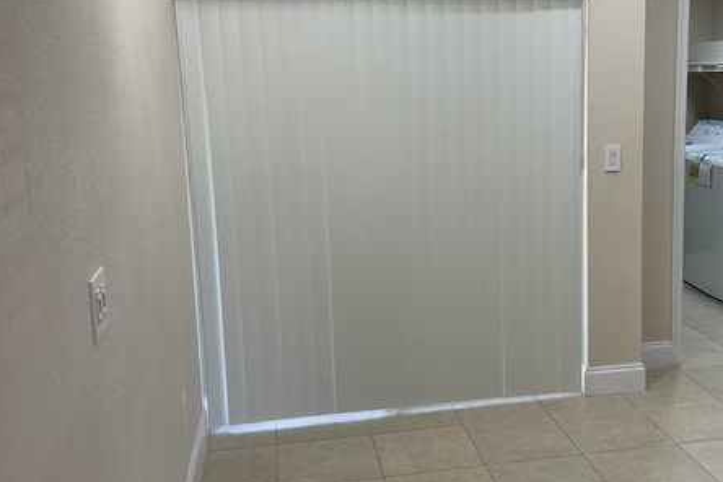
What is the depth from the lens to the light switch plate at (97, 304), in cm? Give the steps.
Edges: (95, 270), (101, 336)
Actual size parallel to the image plane ~ 13.2 cm
Apparent size = sqrt((101 - 95)**2 + (336 - 270)**2) = 66 px
Focal length ~ 790 px
Depth = focal length * actual size / apparent size = 790 * 13.2 / 66 = 158.0 cm
